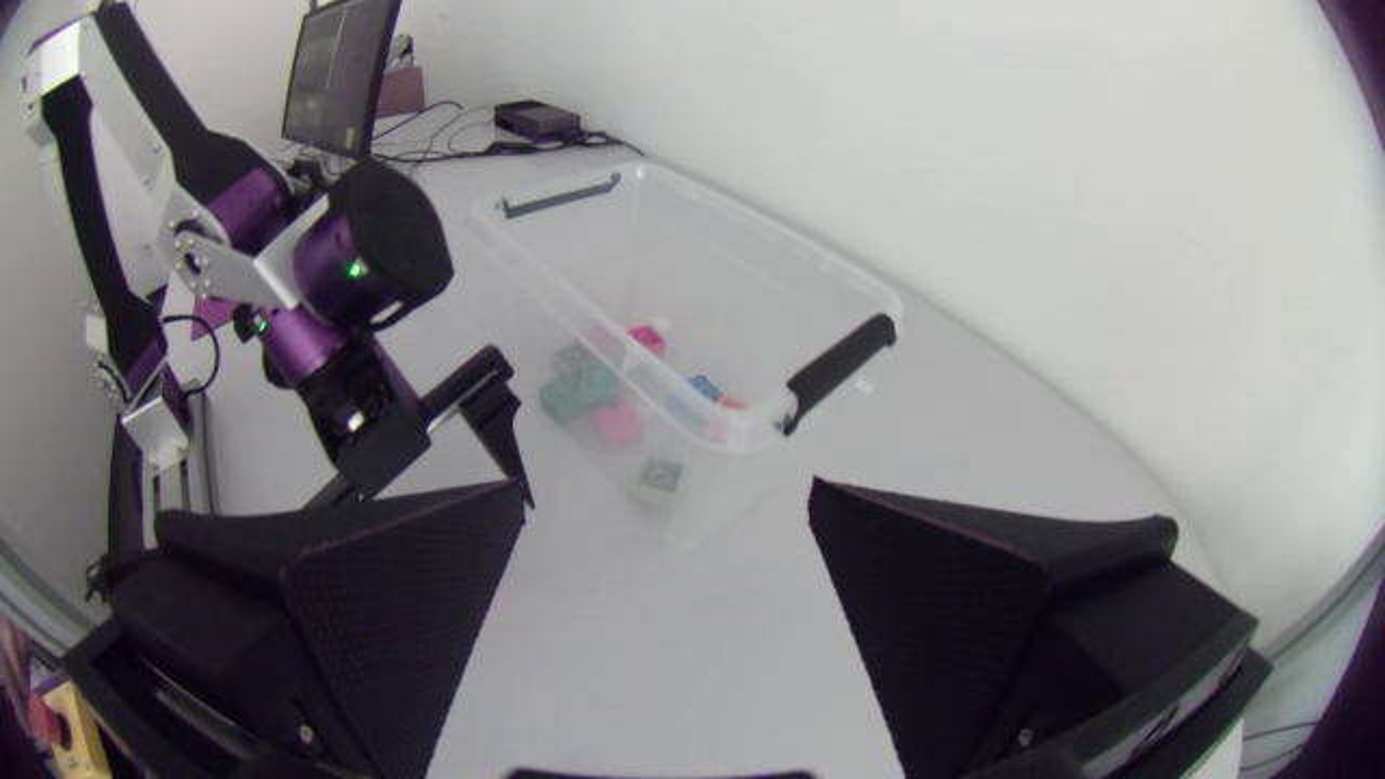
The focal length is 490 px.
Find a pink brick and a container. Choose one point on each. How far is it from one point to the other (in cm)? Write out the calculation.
Pink brick: at (617, 423), depth ≈ 31.8 cm
Container: at (704, 334), depth ≈ 45.1 cm
Difference in the image plane ≈ 9.2 cm
Depth difference = 45.1 - 31.8 = 13.3 cm
Straight-line distance = √(difference in the image plane² + depth difference²) = √(9.2² + 13.3²) = 16.2 cm
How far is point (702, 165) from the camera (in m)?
0.90
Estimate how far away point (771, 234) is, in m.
0.36
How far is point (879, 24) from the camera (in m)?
0.53
